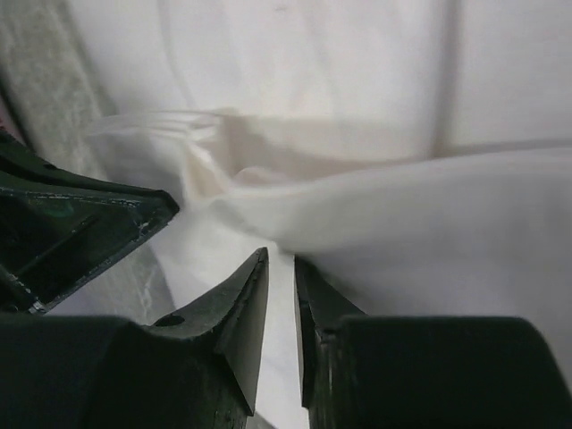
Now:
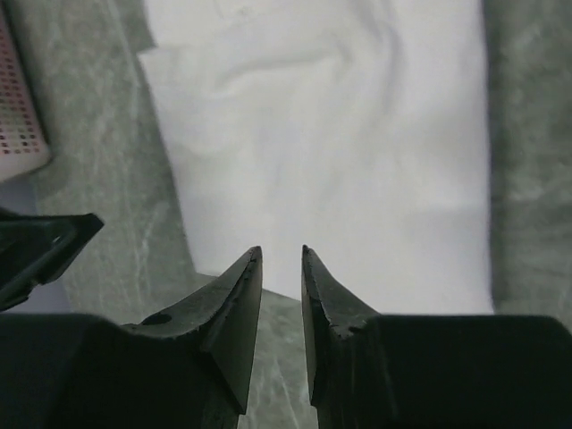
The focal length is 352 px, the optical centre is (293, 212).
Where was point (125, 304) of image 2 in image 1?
hidden
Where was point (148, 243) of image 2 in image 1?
[150, 293]
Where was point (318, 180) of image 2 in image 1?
hidden
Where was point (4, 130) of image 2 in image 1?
out of view
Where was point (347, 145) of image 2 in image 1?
hidden
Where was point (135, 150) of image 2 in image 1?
hidden
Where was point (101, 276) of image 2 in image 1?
[112, 296]
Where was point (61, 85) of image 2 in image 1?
[30, 99]
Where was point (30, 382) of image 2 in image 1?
on the gripper
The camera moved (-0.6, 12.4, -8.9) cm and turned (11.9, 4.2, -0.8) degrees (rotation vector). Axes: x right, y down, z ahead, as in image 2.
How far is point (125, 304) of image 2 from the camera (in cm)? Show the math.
In image 1: hidden, so can't triangulate
Estimated depth ≈ 52.4 cm
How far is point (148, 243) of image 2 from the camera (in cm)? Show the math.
In image 1: (150, 293)
Lens distortion: small
Corrected for the turn = (150, 293) rotated by (-11.9, -4.2, 0.8) degrees = (105, 377)
Parallax in y = 377 - 243 = 134 px
Pixels from centre = 377 - 212 = 165 px
Depth = (focal length * move down - pixels from centre * move ahead) / parallax = (352 * 12.4 - 165 * (-8.9)) / 134 = (4364.8 - (-1468.5)) / 134 = 5833.3 / 134 = 43.5 cm
